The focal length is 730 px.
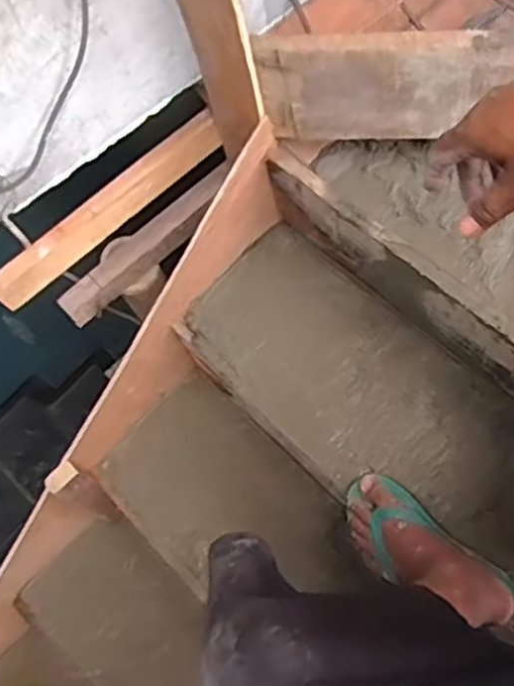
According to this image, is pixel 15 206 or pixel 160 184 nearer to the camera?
pixel 15 206

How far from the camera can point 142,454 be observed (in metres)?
1.309

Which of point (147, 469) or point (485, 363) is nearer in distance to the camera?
point (485, 363)

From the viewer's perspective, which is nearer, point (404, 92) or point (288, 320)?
point (404, 92)

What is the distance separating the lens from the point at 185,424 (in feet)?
4.302

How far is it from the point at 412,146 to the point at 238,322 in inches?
15.74

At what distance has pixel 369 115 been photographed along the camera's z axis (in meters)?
1.011

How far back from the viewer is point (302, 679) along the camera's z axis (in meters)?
0.517

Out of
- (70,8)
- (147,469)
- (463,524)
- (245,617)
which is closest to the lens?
(245,617)

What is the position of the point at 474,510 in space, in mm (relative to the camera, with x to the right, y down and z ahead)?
(298, 227, 972)

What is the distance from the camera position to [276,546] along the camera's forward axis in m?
1.241

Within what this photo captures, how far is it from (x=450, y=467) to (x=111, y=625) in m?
0.736

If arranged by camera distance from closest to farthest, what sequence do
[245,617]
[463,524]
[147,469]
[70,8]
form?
[245,617] → [70,8] → [463,524] → [147,469]

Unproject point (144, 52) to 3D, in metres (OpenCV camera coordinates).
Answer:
(-0.149, -0.393, 0.988)

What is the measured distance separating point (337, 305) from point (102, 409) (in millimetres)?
437

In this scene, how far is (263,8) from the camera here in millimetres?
1061

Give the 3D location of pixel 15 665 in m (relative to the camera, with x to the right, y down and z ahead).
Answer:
(-0.448, 0.609, 1.497)

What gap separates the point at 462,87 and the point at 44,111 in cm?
54.3

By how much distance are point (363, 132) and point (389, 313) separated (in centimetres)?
27.6

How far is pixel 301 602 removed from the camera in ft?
1.992

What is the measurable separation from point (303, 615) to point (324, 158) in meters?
0.770

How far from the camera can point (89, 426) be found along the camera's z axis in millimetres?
1287

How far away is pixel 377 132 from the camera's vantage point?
41.22 inches
